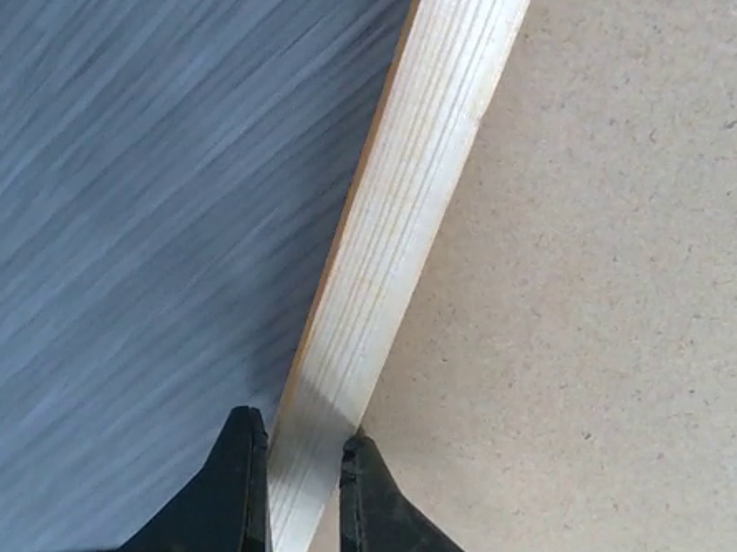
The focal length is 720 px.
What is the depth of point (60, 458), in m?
0.171
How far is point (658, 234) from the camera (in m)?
0.127
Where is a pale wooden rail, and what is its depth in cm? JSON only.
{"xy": [424, 141], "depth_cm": 11.5}
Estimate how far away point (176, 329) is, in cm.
15.1
